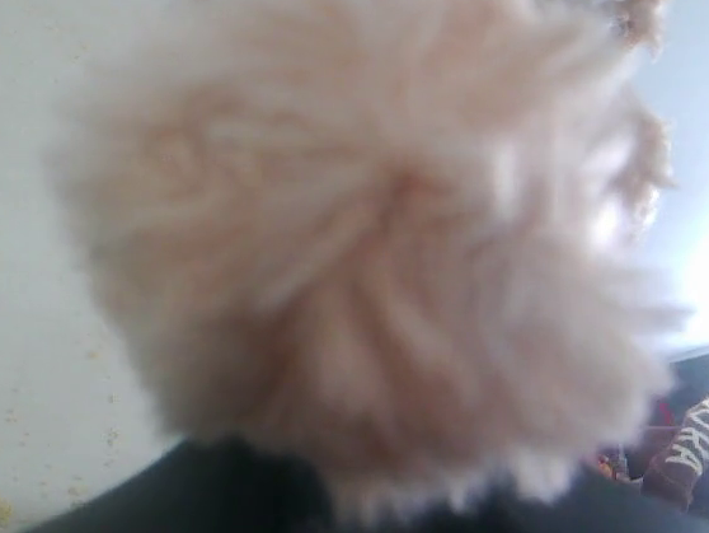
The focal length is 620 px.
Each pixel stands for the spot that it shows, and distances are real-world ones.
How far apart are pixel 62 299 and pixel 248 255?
28.0 centimetres

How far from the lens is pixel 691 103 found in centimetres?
81.4

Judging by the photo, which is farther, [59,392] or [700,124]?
[700,124]

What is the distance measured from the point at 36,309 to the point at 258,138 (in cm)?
27.1

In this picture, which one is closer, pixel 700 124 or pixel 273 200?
pixel 273 200

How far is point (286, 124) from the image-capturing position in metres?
0.077

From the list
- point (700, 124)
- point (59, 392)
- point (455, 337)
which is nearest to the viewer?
point (455, 337)

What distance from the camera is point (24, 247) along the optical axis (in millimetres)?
311

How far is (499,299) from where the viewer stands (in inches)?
2.89

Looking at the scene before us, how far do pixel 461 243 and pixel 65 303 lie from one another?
0.296 m

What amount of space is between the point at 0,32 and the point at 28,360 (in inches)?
7.15

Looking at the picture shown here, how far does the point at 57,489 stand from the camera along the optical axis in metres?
0.289

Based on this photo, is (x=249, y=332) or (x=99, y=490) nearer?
(x=249, y=332)

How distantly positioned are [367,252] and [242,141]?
0.022 m

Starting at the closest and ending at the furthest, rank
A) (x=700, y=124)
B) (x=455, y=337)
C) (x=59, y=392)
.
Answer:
(x=455, y=337), (x=59, y=392), (x=700, y=124)

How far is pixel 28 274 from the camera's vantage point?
0.308m

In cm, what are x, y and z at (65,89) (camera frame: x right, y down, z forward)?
(-17.0, -10.4, 36.8)

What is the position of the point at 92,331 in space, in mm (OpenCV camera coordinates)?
(-137, 34, 331)

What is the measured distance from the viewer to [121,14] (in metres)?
0.438

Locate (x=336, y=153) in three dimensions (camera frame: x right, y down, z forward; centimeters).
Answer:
(-0.2, -1.4, 7.5)

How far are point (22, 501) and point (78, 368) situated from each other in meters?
0.066

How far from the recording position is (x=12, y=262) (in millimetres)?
303

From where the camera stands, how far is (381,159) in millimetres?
74
